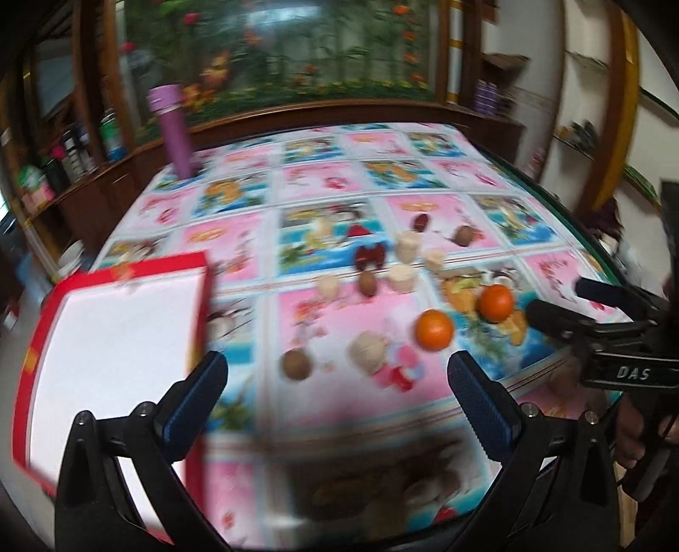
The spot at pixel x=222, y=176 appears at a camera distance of 17in.
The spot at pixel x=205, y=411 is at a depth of 3in.
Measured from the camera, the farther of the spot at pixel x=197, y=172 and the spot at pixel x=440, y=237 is the spot at pixel x=197, y=172.
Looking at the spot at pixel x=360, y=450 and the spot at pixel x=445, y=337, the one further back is the spot at pixel x=445, y=337.
